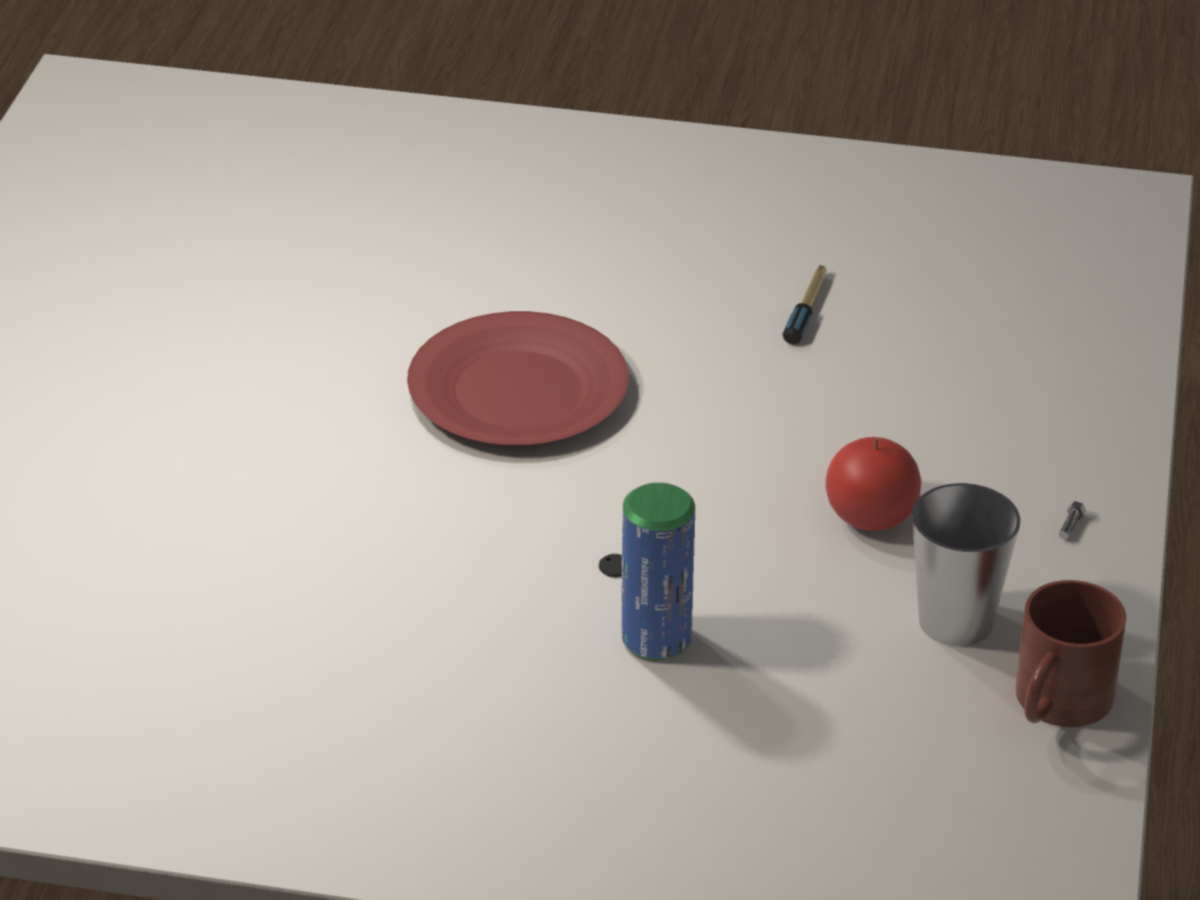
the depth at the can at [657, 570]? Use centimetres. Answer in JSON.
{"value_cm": 221}
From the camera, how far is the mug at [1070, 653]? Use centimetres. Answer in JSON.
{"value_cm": 217}
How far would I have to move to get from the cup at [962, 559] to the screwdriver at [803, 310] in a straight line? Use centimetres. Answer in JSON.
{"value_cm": 43}
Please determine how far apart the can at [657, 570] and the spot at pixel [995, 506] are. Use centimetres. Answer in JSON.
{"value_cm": 26}
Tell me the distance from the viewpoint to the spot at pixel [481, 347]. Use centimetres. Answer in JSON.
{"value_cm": 256}
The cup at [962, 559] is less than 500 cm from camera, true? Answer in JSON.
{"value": true}
